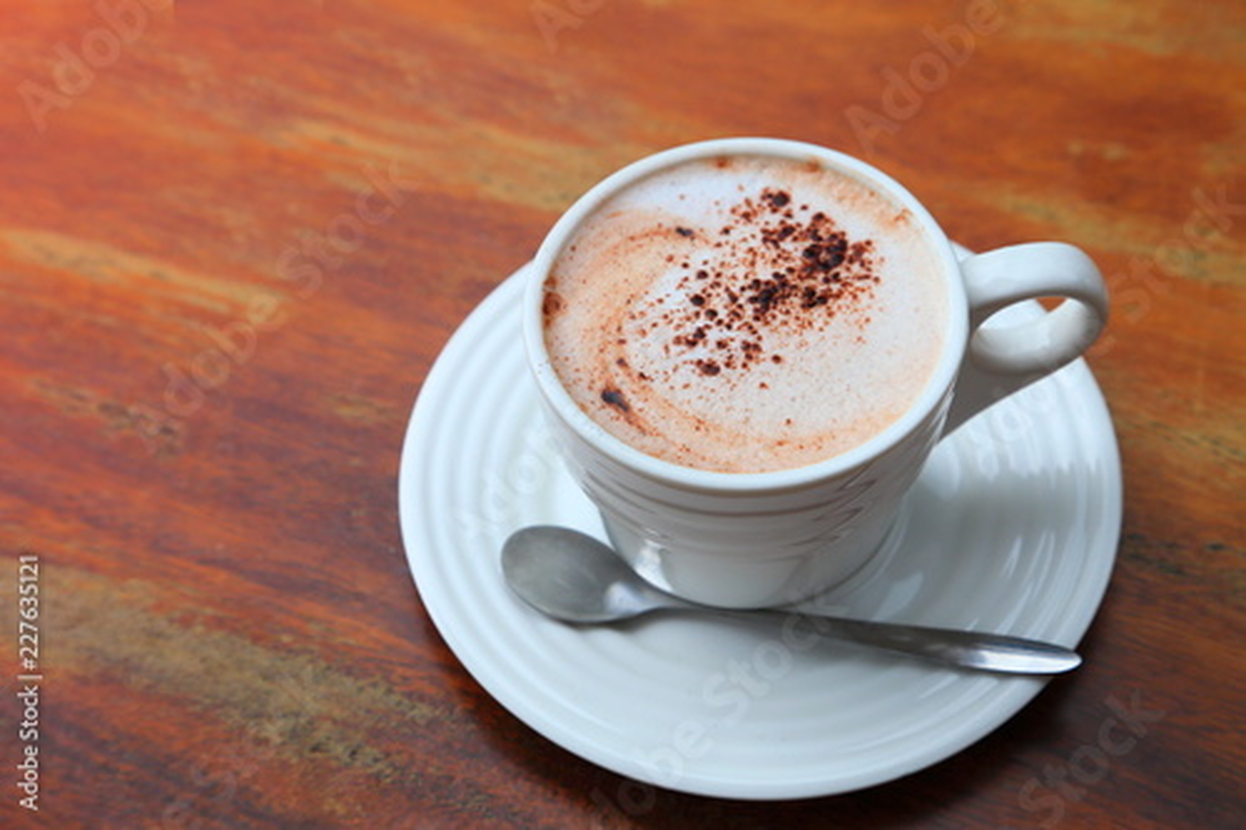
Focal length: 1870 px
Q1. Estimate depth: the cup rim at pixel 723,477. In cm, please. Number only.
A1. 34.0

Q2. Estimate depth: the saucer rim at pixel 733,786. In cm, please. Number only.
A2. 35.6

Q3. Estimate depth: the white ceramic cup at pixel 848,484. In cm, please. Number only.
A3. 34.5

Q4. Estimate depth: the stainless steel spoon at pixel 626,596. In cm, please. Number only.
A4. 38.8

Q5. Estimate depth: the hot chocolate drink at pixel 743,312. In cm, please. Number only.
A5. 36.8

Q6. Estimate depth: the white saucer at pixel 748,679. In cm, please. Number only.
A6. 37.6

